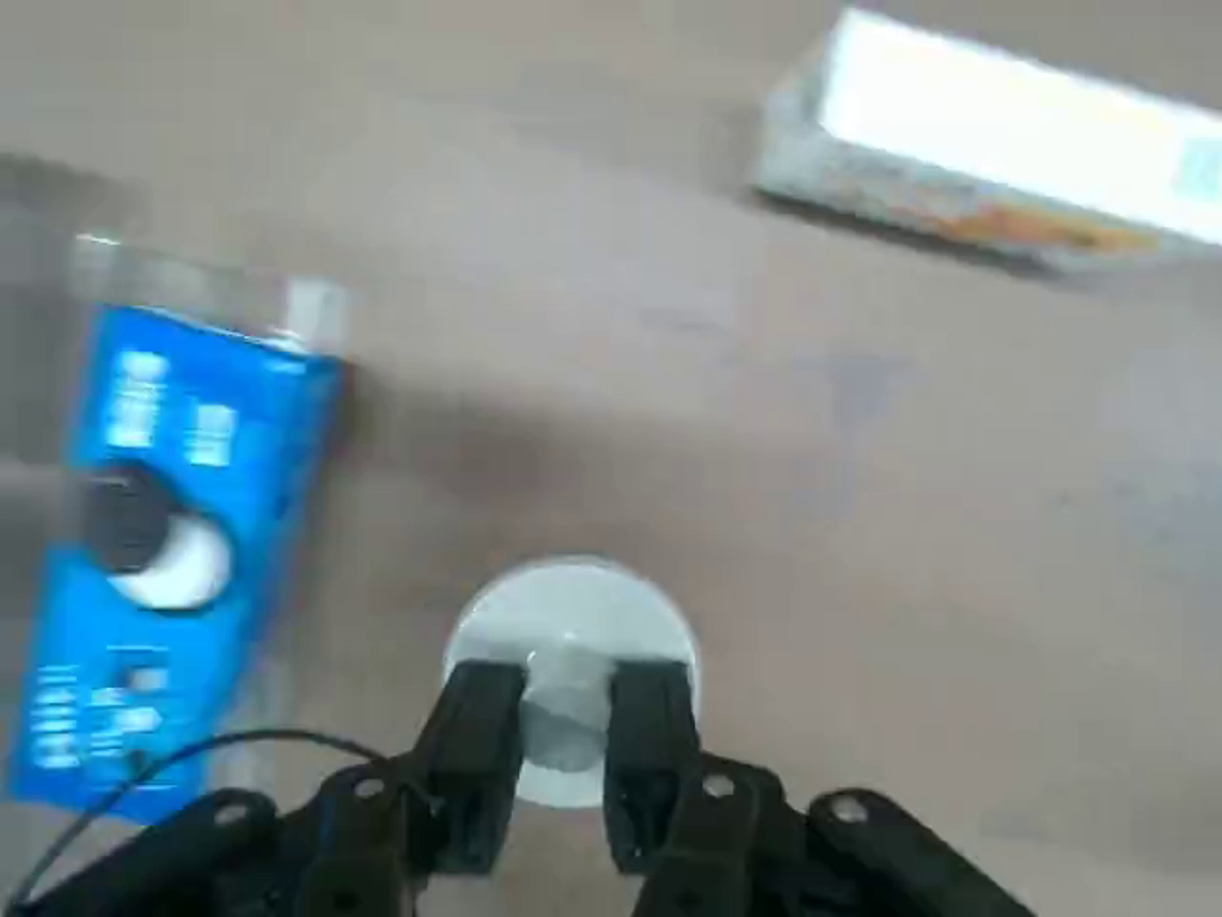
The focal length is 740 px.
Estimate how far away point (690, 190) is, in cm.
32.3
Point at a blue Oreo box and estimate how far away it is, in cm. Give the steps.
Location: (201, 425)
Opposite edges: (124, 779), (221, 332)
Apparent span = √((221 − 124)² + (779 − 332)²) = 457 px
True span ≈ 16.0 cm
Depth = focal length × true span ÷ apparent span = 740 × 16.0 ÷ 457 = 25.9 cm
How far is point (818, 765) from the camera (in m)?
0.375
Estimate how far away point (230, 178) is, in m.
0.304
